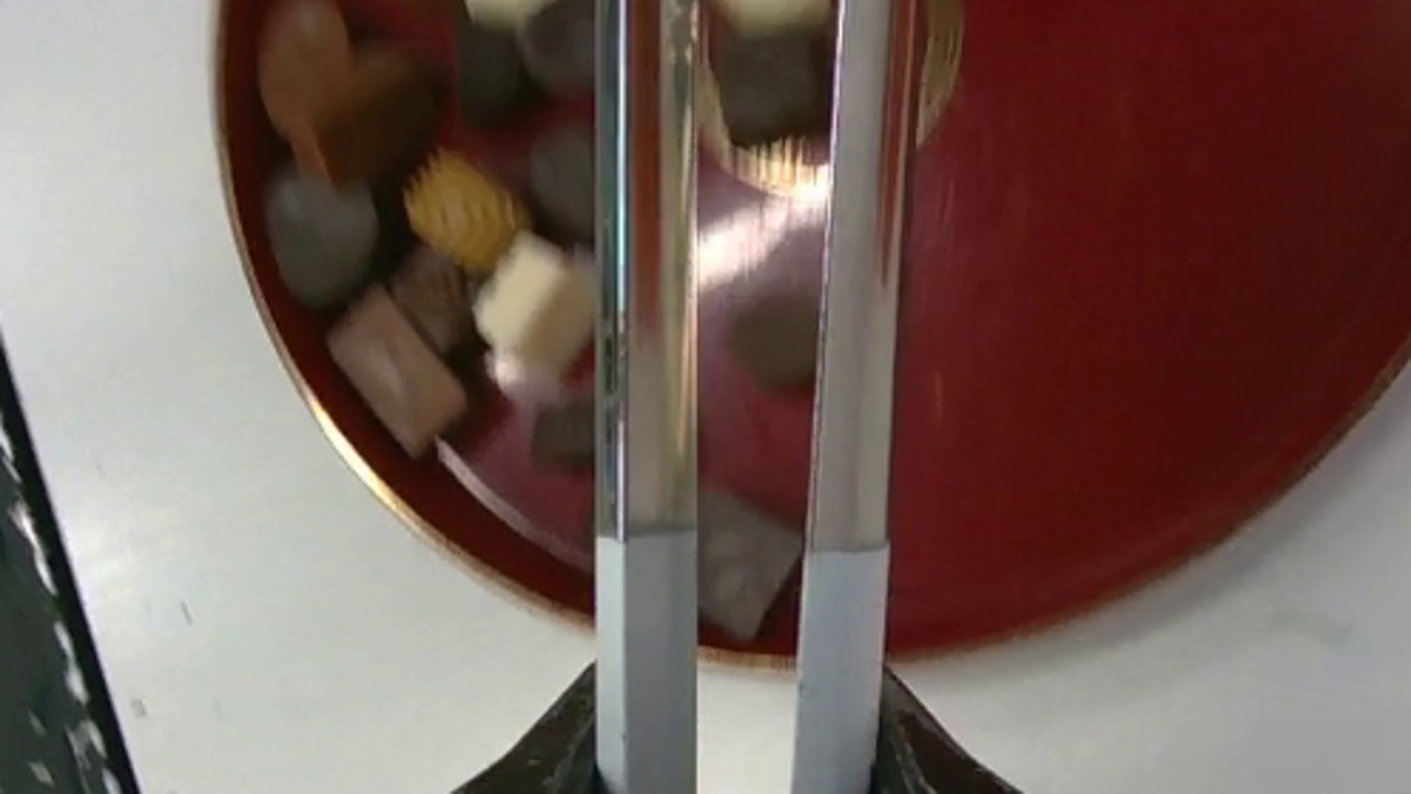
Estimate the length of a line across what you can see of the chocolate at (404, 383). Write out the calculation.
Real size ≈ 3.8 cm
Opposite edges: (350, 316), (443, 431)
Apparent size = √((443 − 350)² + (431 − 316)²) = 148 px
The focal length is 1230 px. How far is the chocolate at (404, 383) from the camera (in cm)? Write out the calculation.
Distance from the camera = focal length × real size ÷ apparent size = 1230 × 3.8 ÷ 148 = 31.6 cm
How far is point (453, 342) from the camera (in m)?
0.305
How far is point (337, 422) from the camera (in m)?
0.301
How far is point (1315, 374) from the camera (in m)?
0.271
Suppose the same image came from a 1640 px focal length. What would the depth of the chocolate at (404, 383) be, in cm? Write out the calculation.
Distance from the camera = focal length × real size ÷ apparent size = 1640 × 3.8 ÷ 148 = 42.1 cm
